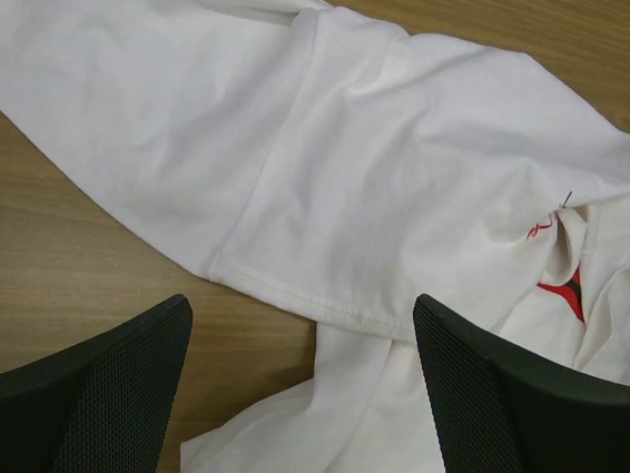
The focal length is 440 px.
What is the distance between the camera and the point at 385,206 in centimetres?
25.3

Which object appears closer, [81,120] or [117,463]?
[117,463]

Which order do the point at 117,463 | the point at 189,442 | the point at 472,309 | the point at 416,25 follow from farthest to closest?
the point at 416,25 → the point at 472,309 → the point at 189,442 → the point at 117,463

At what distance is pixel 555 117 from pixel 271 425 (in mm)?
294

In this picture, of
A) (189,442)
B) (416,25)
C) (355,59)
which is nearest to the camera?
(189,442)

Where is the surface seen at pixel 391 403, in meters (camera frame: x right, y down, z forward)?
(0.042, 0.091, 0.235)

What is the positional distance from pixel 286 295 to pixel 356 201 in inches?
2.73

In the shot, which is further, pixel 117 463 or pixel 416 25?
pixel 416 25

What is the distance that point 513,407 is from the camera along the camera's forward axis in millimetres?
73

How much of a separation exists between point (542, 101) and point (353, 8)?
0.502ft

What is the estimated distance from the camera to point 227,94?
10.68 inches

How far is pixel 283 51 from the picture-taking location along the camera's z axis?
0.911 feet

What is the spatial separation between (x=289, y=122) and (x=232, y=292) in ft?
0.352

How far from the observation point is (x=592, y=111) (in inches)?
13.53

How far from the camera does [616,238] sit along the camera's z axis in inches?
12.57

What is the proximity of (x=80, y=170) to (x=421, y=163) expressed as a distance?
190mm

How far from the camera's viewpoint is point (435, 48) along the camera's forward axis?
0.991 feet

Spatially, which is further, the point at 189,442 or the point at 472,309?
the point at 472,309

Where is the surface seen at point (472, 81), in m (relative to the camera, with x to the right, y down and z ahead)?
(0.106, -0.104, 0.295)

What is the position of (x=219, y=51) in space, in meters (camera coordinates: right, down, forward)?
(-0.059, -0.115, 0.274)

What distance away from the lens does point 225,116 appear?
10.54 inches

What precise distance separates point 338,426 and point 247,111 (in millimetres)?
188

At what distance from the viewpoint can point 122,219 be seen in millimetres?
239
